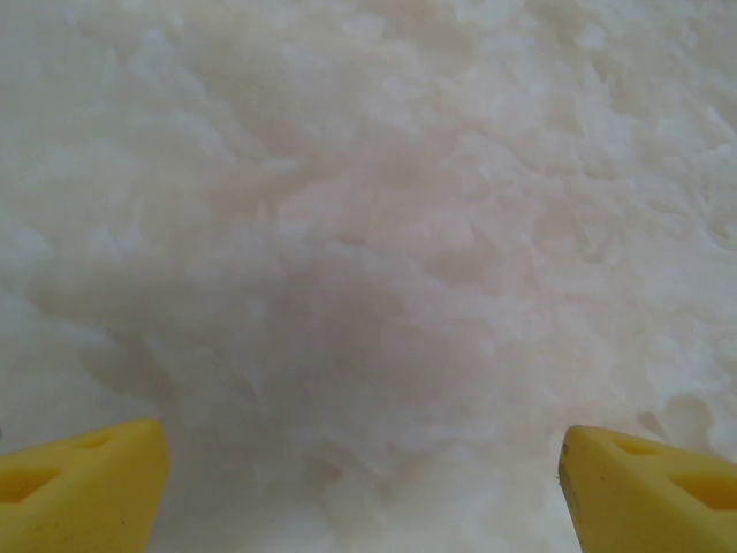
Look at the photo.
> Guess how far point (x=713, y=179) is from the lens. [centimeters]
Point (x=713, y=179) is at a depth of 23.9 centimeters.
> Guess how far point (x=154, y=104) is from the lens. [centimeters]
Point (x=154, y=104) is at a depth of 16.2 centimeters.
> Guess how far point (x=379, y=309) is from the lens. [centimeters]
Point (x=379, y=309) is at a depth of 16.2 centimeters.
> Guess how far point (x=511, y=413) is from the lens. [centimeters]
Point (x=511, y=413) is at a depth of 16.4 centimeters.
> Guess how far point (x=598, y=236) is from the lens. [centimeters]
Point (x=598, y=236) is at a depth of 20.3 centimeters.
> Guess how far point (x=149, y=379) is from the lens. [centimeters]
Point (x=149, y=379) is at a depth of 13.4 centimeters.
